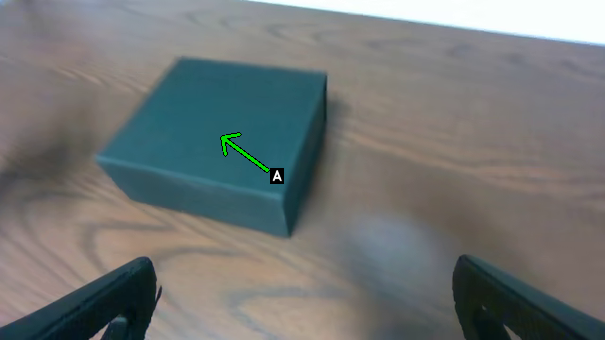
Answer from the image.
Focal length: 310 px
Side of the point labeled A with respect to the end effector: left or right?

left

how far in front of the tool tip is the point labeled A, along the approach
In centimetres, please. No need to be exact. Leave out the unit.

22

